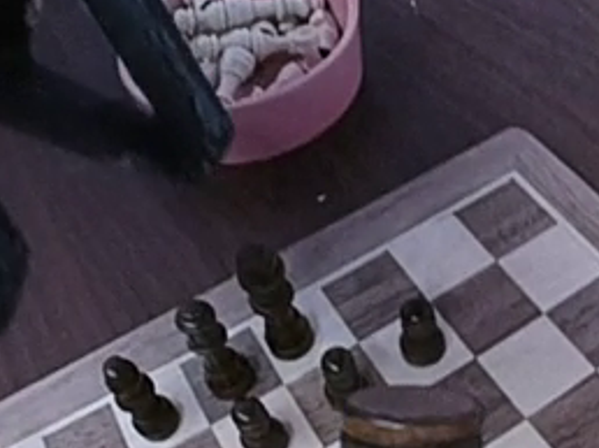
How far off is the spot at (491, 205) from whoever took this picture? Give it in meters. around 0.310 meters
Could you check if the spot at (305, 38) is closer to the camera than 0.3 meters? no
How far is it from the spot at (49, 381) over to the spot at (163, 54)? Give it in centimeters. around 20.2 centimeters
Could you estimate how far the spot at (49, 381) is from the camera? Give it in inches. around 11.8 inches
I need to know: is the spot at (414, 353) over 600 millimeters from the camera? no
